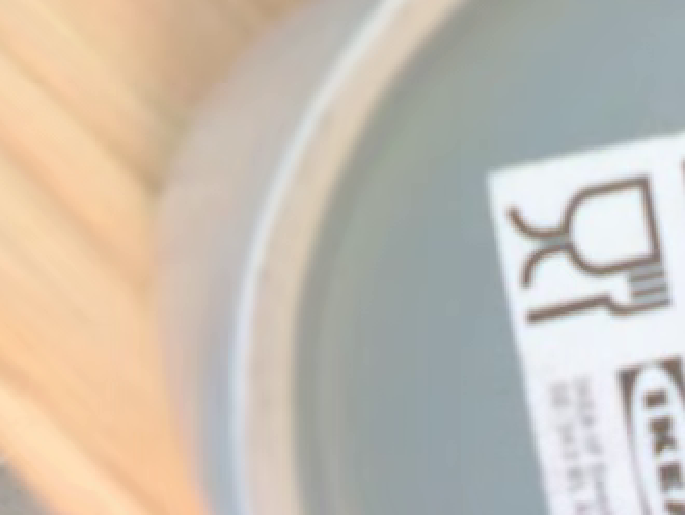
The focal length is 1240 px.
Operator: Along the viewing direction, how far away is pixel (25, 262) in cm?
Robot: Approx. 18 cm
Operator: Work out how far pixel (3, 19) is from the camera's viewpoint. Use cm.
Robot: Approx. 19 cm
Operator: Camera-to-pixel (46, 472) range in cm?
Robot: Approx. 18 cm
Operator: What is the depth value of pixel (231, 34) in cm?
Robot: Approx. 19 cm
